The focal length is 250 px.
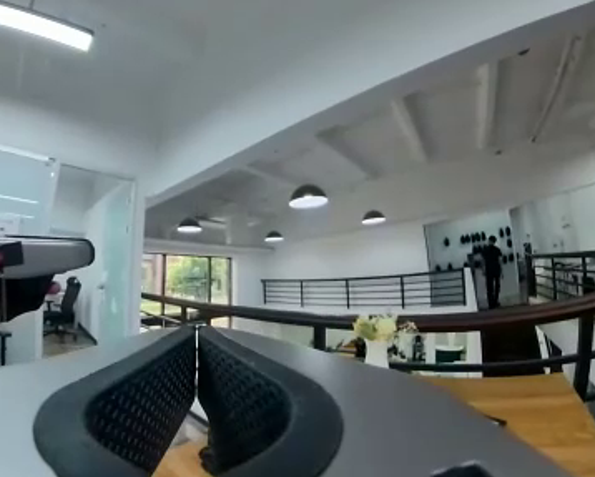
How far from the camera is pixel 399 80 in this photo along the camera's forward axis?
125.4 centimetres

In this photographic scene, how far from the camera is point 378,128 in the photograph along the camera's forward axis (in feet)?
14.90

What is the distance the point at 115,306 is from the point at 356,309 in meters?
6.18

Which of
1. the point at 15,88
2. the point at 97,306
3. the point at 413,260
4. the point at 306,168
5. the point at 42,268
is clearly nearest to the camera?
the point at 42,268

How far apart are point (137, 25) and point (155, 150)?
1517 millimetres

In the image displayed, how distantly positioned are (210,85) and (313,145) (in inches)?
110.43

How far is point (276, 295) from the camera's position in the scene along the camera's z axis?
8312mm

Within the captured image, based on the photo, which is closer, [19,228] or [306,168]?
[19,228]

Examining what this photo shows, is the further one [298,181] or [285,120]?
[298,181]

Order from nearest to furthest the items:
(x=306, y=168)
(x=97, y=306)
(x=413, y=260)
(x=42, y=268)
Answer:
(x=42, y=268), (x=97, y=306), (x=306, y=168), (x=413, y=260)

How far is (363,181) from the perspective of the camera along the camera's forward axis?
22.560 ft

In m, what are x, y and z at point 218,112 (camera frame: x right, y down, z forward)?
(-0.667, -1.155, 2.027)

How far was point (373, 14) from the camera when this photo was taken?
1.27 meters

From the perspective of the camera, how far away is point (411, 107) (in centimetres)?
402.5

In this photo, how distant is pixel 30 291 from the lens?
0.16 meters

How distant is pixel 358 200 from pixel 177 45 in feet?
19.27

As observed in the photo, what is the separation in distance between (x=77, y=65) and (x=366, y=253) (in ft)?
24.29

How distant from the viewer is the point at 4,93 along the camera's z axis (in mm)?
1129

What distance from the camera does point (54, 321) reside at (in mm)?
2698

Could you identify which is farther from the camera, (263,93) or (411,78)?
(263,93)

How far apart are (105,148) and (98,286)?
1.90 metres

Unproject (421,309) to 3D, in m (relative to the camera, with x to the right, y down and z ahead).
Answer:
(3.161, 1.804, 6.530)

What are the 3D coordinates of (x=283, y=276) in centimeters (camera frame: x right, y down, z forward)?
(-42.9, 123.7, 830.9)
